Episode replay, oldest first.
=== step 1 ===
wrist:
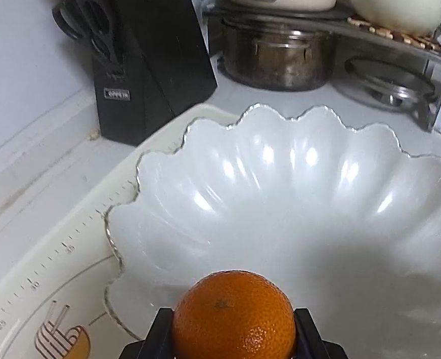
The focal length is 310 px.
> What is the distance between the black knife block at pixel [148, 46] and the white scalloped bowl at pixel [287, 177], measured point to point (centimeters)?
~20.3 cm
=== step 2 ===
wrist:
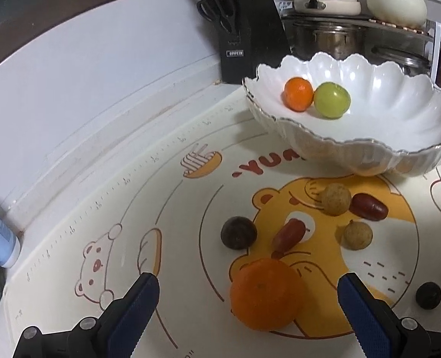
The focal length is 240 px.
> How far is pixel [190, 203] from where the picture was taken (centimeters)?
~23.6 cm
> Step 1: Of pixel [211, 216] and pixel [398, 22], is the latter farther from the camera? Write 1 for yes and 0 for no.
1
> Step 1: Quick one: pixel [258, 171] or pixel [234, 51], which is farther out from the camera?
pixel [234, 51]
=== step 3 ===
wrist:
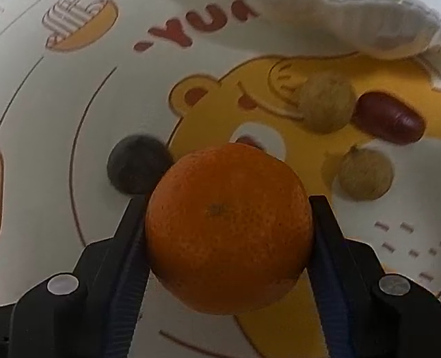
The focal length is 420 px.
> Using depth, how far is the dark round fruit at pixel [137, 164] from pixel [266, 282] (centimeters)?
~8.8 cm
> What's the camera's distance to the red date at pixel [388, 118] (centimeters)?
~17.6 cm
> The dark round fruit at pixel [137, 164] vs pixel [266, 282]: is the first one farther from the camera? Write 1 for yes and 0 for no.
1
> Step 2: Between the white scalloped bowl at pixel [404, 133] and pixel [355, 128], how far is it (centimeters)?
~7.0 cm
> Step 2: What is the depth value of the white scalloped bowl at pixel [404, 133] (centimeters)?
~23.1 cm
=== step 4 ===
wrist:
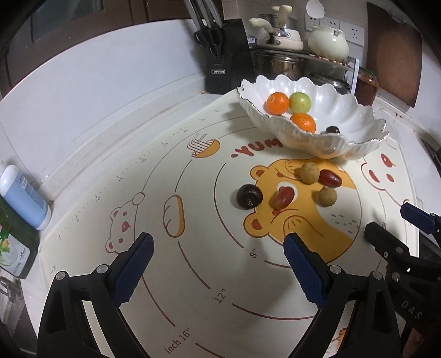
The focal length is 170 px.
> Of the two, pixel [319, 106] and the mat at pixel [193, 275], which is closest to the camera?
the mat at pixel [193, 275]
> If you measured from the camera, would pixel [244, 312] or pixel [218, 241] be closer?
pixel [244, 312]
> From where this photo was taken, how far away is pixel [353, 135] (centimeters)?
~24.1 cm
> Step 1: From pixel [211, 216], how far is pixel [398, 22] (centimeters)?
~39.4 cm
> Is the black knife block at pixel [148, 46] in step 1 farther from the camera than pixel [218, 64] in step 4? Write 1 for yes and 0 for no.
0
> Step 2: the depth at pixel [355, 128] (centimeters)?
~25.7 cm
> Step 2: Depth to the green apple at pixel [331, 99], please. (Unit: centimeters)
~25.6 cm
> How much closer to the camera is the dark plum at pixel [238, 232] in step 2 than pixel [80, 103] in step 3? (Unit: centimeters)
3.6 cm
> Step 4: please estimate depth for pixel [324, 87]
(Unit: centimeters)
~29.6 cm
